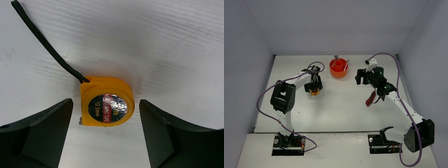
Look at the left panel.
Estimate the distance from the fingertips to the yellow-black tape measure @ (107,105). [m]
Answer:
0.012 m
